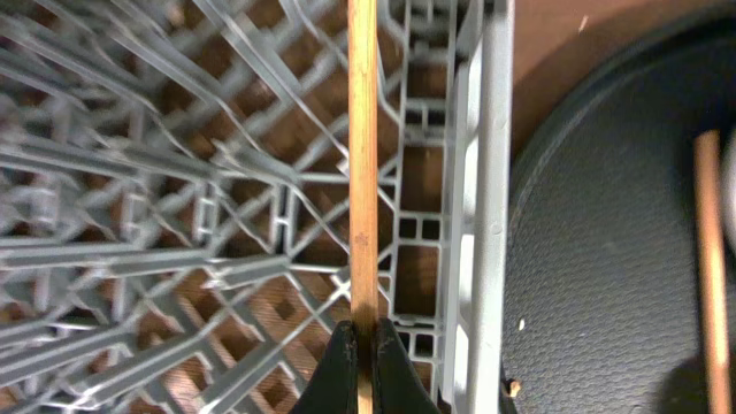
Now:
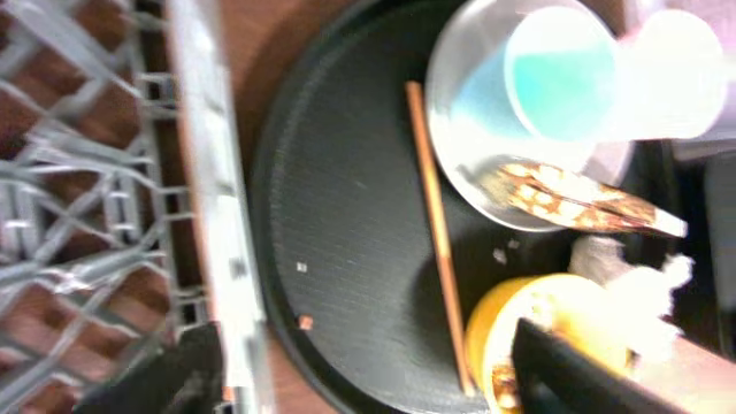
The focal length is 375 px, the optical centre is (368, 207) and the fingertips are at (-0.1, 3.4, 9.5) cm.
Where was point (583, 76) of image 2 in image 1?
out of view
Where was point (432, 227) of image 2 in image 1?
[705, 322]
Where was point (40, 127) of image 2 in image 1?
[318, 139]
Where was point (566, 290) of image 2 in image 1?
out of view
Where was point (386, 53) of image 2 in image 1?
[668, 98]
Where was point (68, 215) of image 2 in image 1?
[321, 221]
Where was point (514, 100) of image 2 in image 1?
out of view
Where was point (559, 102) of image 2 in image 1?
out of view
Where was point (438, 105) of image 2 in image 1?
out of view
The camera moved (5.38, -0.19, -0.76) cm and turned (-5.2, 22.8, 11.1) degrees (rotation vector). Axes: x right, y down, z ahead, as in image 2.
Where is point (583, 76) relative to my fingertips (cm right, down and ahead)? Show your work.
Match in image 1: out of view, so can't triangulate
Depth: about 22.6 cm
Right of the camera: about 13.1 cm
Down from the camera: about -8.0 cm
Offset = (right, down, depth) - fingertips = (13.1, -8.0, 22.6) - (-0.1, 3.4, 9.5) = (13.2, -11.4, 13.1) cm
Would the fingertips close on that exact spot? no
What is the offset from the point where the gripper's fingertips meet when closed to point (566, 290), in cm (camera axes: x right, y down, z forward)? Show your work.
Match in image 1: out of view, so can't triangulate
Depth: about 27.5 cm
Right of the camera = (x - centre x) * depth / focal length = (566 - 368) * 27.5 / 375 = 14.5 cm
Down from the camera = (y - centre y) * depth / focal length = (290 - 207) * 27.5 / 375 = 6.1 cm
Offset = (right, down, depth) - fingertips = (14.5, 6.1, 27.5) - (-0.1, 3.4, 9.5) = (14.6, 2.7, 18.0) cm
Would the fingertips close on that exact spot? no
